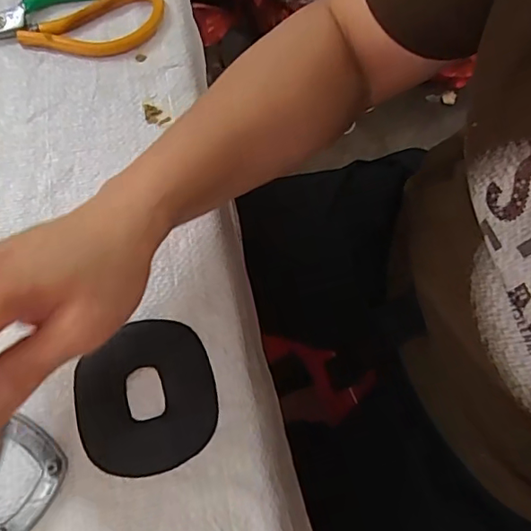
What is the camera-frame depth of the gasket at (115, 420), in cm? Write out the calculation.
Opposite edges: (145, 320), (145, 478)
Real size across the line of sight ≈ 8.9 cm
Size in the image = 478 − 320 = 158 px
Focal length ≈ 530 px
Distance = focal length × real size / size in the image = 530 × 8.9 / 158 = 29.9 cm
